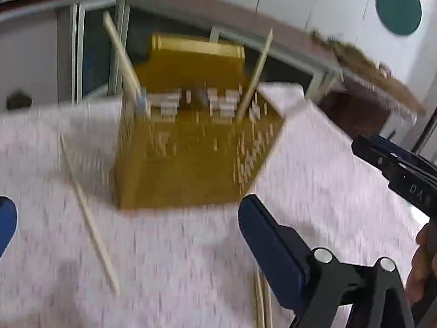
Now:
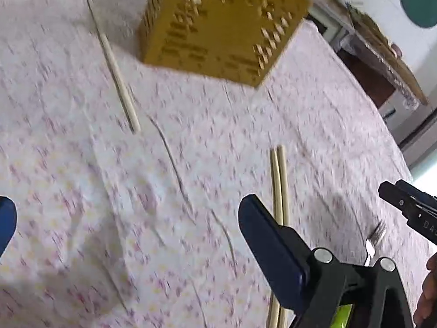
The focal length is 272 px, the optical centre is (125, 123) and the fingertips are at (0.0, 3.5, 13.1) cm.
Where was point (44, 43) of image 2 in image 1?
[23, 205]
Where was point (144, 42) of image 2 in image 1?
[119, 187]
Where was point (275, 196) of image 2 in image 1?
[258, 322]
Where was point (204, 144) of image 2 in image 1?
[183, 289]
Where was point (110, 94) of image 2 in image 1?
[90, 257]
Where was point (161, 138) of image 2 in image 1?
[140, 294]
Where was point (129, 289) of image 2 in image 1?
out of view
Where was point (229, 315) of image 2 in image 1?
out of view
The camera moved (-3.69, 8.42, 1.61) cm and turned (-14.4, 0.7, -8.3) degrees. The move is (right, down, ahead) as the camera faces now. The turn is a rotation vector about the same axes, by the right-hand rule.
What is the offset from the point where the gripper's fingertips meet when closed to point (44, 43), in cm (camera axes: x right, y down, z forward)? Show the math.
In image 1: (23, 205)
Lens distortion: too large to triangulate
Depth ~ 26.3 cm
Right of the camera ~ -8.3 cm
Down from the camera ~ -8.2 cm
From the fingertips = (right, down, depth) - fingertips = (-8.3, -8.2, 26.3) - (0.0, 3.5, 13.1) = (-8.3, -11.7, 13.2) cm
Between the fingers? no
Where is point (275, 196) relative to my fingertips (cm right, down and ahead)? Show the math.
In image 1: (258, 322)
Lens distortion: too large to triangulate
Depth ~ 21.3 cm
Right of the camera ~ 13.6 cm
Down from the camera ~ 6.7 cm
From the fingertips = (right, down, depth) - fingertips = (13.6, 6.7, 21.3) - (0.0, 3.5, 13.1) = (13.6, 3.2, 8.2) cm
Between the fingers? no
